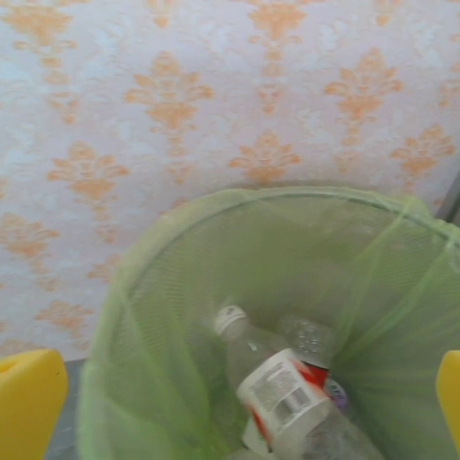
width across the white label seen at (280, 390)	5.3 cm
